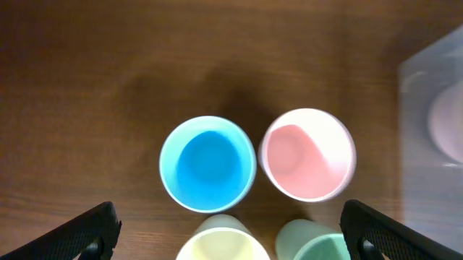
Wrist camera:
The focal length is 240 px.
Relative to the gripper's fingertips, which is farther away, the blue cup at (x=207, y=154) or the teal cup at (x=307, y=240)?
blue cup
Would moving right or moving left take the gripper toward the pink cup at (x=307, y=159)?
right
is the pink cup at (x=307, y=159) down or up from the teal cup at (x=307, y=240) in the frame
up
